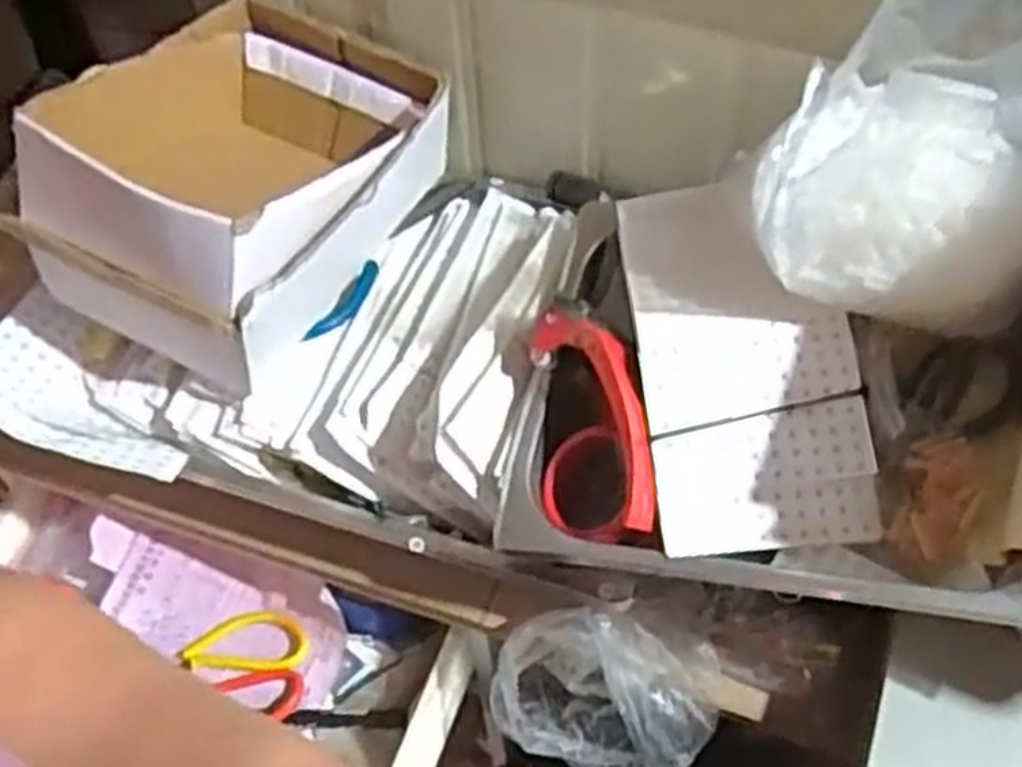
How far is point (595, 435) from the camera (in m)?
0.611
